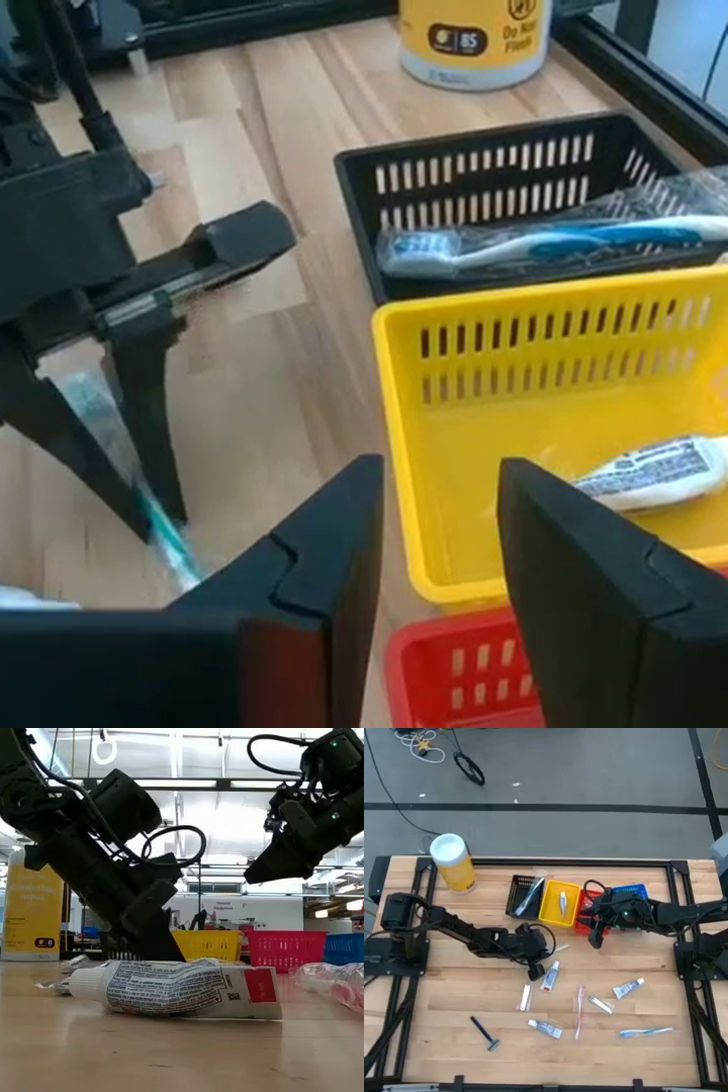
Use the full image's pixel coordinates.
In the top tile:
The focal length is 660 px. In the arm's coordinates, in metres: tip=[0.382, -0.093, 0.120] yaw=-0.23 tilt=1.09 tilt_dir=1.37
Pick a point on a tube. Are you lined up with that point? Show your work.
Tube: at (670, 466)
Spot straight below the gripper: (449, 644)
Gap right in the image ≈ 0.083 m
Gap up in the image ≈ 0.071 m
Image right, in the arm's axes = (cos(yaw), sin(yaw)) = (cos(-0.23), sin(-0.23)) = (0.974, -0.228)
Image up, in the arm's axes = (-sin(yaw), cos(yaw)) = (0.228, 0.974)
Move = gap right × image right + gap up × image up = 0.083 × (0.974, -0.228) + 0.071 × (0.228, 0.974) = (0.097, 0.050) m
Goal = tip + move = (0.382, -0.093) + (0.097, 0.050) = (0.479, -0.043) m
Distance to move = √(0.097² + 0.050²) = 0.109 m
Lined up (within 0.02 m)? 0.109 ≥ 0.02, so no
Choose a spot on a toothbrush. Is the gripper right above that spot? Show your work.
Toothbrush: at (558, 241)
Spot straight below the gripper: (449, 644)
Gap right in the image ≈ 0.058 m
Gap up in the image ≈ 0.177 m
Image right, in the arm's axes = (cos(yaw), sin(yaw)) = (cos(-0.23), sin(-0.23)) = (0.974, -0.228)
Image up, in the arm's axes = (-sin(yaw), cos(yaw)) = (0.228, 0.974)
Move = gap right × image right + gap up × image up = 0.058 × (0.974, -0.228) + 0.177 × (0.228, 0.974) = (0.097, 0.159) m
Goal = tip + move = (0.382, -0.093) + (0.097, 0.159) = (0.479, 0.066) m
Distance to move = √(0.097² + 0.159²) = 0.186 m
Lined up (within 0.02 m)? 0.186 ≥ 0.02, so no
